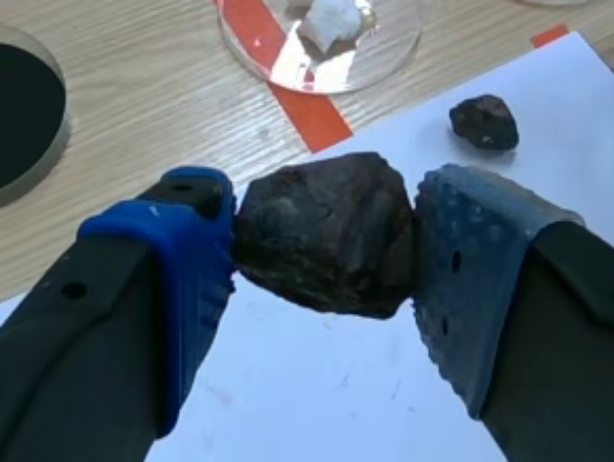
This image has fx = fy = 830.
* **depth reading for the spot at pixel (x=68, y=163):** 339 mm
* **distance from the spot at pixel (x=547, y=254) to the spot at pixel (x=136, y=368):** 57 mm
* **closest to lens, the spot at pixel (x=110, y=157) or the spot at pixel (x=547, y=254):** The spot at pixel (x=547, y=254)
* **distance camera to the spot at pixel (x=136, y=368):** 112 mm
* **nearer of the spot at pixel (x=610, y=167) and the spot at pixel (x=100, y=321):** The spot at pixel (x=100, y=321)
